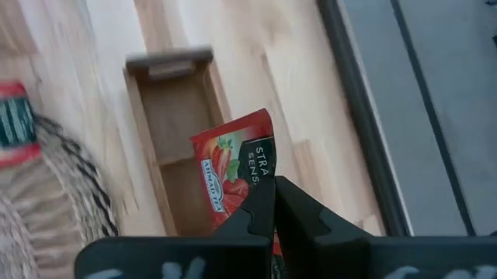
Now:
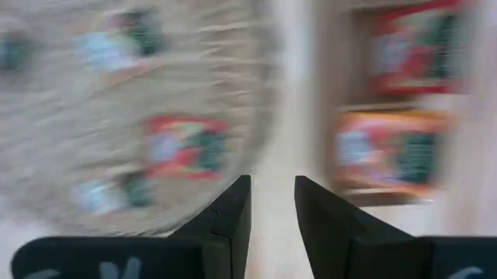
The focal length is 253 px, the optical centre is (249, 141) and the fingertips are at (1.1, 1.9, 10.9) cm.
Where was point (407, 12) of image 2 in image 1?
[215, 134]
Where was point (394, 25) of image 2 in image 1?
[206, 151]
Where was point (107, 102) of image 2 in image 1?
out of view
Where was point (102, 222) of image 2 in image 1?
out of view
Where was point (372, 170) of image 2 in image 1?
out of view
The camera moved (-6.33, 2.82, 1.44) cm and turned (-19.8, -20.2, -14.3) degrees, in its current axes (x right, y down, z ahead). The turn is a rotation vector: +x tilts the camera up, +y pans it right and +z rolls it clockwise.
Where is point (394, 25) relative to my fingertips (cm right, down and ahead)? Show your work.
Match in image 1: (206, 151)
Lens distortion: small
Corrected for the turn = (206, 151) rotated by (19.8, 20.2, 14.3) degrees = (307, 61)
Parallax in x = 307 − 394 = -87 px
Pixels from centre = 307 − 249 = 58 px
Depth = (focal length × move right − pixels from centre × move ahead) ÷ parallax = (253 × (-6.33) − 58 × 1.44) ÷ (-87) = (-1601.49 − 83.52) ÷ (-87) = -1685.01 ÷ (-87) = 19.4 cm
Right of the camera ≈ 11.4 cm
Down from the camera ≈ -9.0 cm
From the fingertips = (right, down, depth) − fingertips = (11.4, -9.0, 19.4) − (1.1, 1.9, 10.9) = (10.3, -10.9, 8.5) cm
Between the fingers? no
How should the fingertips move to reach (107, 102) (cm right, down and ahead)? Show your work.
Match in image 1: out of view, so can't triangulate
Depth ≈ 24.7 cm
Right of the camera ≈ -14.0 cm
Down from the camera ≈ -3.9 cm
From the fingertips = (right, down, depth) − fingertips = (-14.0, -3.9, 24.7) − (1.1, 1.9, 10.9) = (-15.1, -5.8, 13.8) cm
Between the fingers? no
